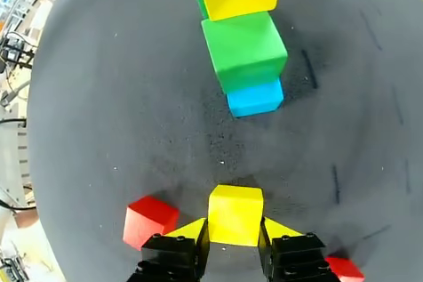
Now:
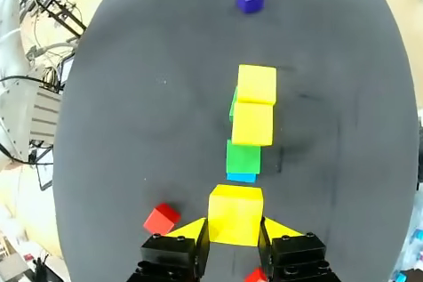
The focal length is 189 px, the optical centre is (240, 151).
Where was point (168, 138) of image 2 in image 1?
[132, 96]
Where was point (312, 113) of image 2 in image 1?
[324, 6]
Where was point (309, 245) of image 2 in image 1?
on the gripper
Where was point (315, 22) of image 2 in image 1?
out of view
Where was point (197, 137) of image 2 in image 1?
[171, 76]
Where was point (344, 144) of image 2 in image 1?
[380, 38]
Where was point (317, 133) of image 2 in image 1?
[343, 28]
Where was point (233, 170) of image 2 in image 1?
[230, 64]
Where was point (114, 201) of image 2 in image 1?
[94, 215]
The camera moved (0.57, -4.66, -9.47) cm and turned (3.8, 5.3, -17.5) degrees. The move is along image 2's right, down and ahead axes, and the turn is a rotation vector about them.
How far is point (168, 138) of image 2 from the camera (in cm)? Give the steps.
In image 1: (132, 96)
Lens distortion: too large to triangulate
Estimated depth ≈ 22.2 cm
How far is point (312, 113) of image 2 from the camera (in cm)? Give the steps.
In image 1: (324, 6)
Lens distortion: too large to triangulate
Estimated depth ≈ 23.0 cm
